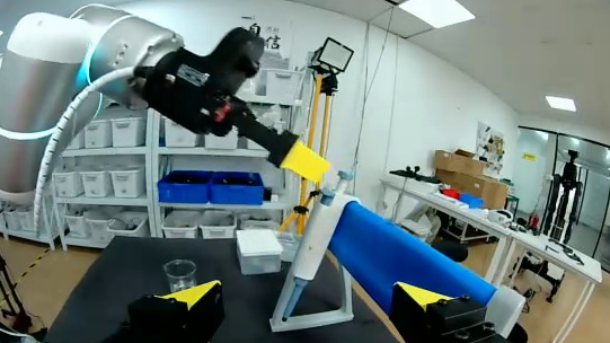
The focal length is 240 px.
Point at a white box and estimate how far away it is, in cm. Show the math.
Position in the image: (257, 245)
Edge pixels: (238, 253), (282, 250)
Apparent size = √((282 - 238)² + (253 - 250)²) = 44 px
True size ≈ 10.8 cm
Distance from the camera = focal length × true size / apparent size = 240 × 10.8 / 44 = 58.9 cm
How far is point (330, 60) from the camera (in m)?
1.490
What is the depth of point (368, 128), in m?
2.594
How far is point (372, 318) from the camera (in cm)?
44.2
